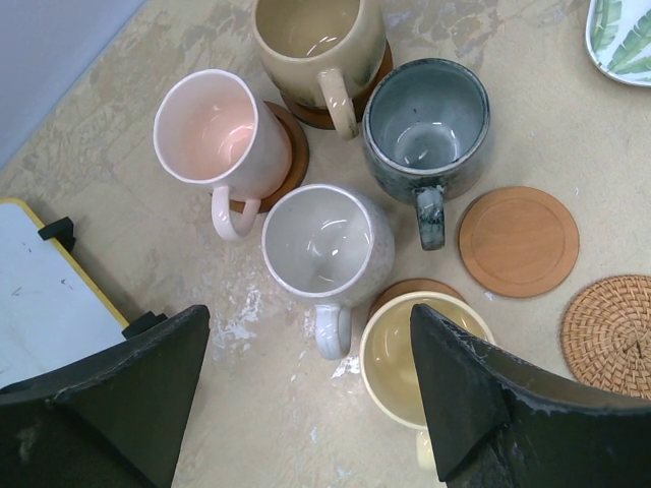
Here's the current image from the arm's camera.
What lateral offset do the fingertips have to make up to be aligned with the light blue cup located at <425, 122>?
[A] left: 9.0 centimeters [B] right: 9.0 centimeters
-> B
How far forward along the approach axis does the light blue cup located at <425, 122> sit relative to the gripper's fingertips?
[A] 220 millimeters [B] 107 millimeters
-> A
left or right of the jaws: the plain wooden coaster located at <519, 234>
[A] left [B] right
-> B
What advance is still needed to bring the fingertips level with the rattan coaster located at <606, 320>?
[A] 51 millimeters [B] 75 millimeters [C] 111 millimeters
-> B
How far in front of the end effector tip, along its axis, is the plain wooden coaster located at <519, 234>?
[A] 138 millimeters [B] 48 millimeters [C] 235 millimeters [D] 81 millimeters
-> A
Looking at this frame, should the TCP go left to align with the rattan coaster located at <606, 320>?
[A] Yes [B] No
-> B
